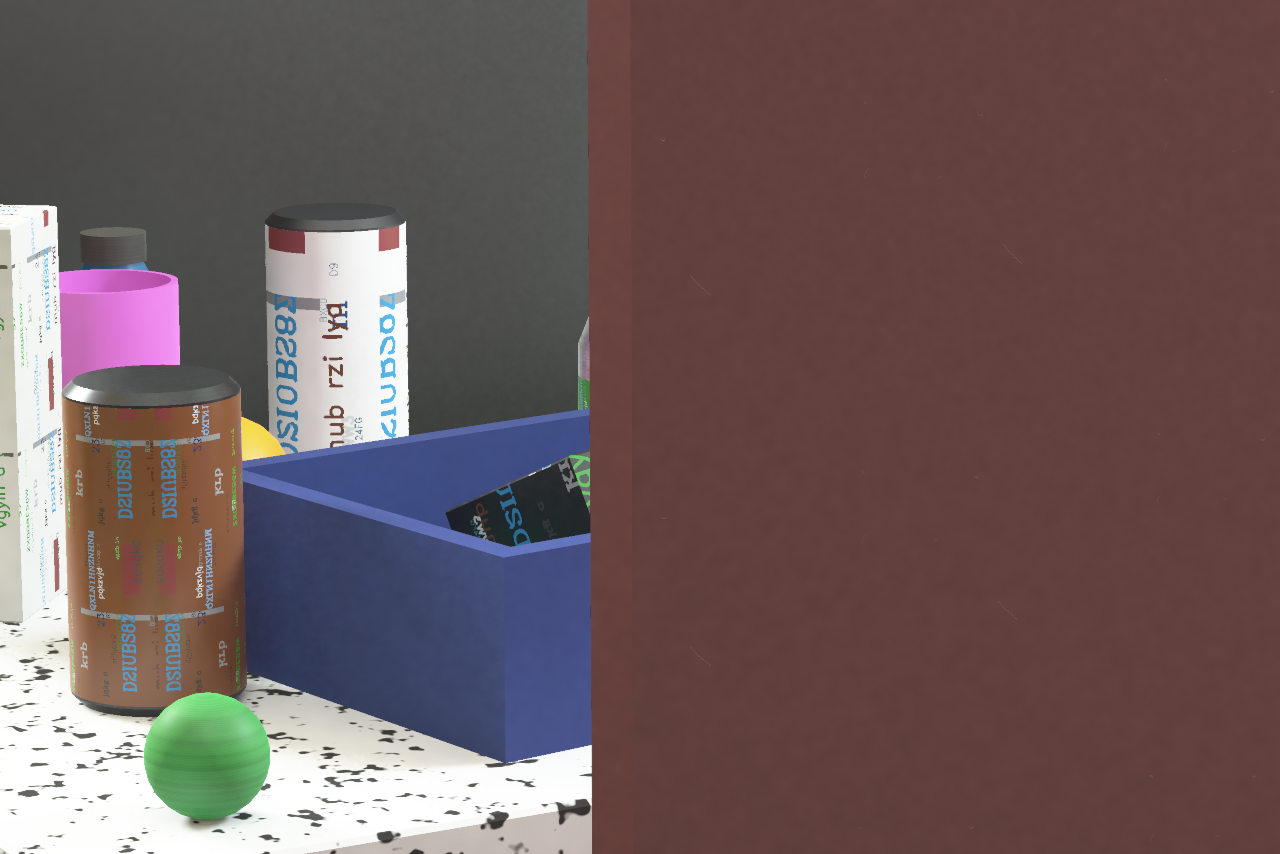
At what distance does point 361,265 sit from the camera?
1981mm

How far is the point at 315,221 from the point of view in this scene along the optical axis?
1978 mm

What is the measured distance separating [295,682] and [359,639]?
50 millimetres

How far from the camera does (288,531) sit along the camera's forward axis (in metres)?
1.61

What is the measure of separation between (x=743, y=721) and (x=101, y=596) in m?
0.57

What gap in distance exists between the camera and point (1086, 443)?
1084mm

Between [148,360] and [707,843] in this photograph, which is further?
[148,360]

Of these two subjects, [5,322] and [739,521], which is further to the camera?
[5,322]

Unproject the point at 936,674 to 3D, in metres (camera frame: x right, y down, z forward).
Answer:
(0.074, 0.062, 1.072)

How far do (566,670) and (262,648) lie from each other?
0.523 ft

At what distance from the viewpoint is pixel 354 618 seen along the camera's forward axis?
1.58 metres

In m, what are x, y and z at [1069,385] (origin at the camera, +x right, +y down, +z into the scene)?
(0.108, -0.010, 1.078)

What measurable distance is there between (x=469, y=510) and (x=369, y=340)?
0.34 metres

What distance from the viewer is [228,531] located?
5.187 ft

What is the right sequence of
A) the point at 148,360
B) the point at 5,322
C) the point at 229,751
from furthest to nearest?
the point at 148,360 > the point at 5,322 > the point at 229,751

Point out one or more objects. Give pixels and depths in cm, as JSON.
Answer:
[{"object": "ball", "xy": [206, 756], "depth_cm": 142.7}]

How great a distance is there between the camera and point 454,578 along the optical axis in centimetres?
152.9

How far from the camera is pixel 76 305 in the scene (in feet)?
6.04
